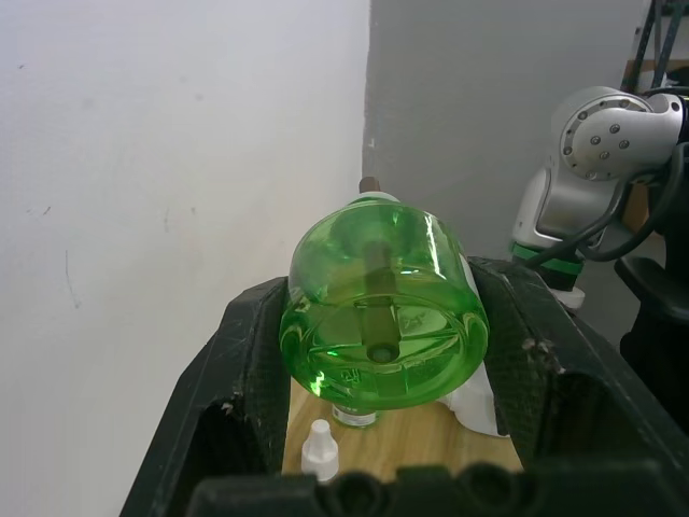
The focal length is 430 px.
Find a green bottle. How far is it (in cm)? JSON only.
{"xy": [383, 329], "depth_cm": 8.7}
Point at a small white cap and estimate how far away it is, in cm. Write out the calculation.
Position in the image: (319, 451)
Edges: (301, 450), (337, 450)
Size in the image = 337 - 301 = 36 px
Real size ≈ 2.5 cm
Distance = focal length · real size / size in the image = 430 · 2.5 / 36 = 29.9 cm
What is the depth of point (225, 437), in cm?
6.4
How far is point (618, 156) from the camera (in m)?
0.270
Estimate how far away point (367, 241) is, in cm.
9.3
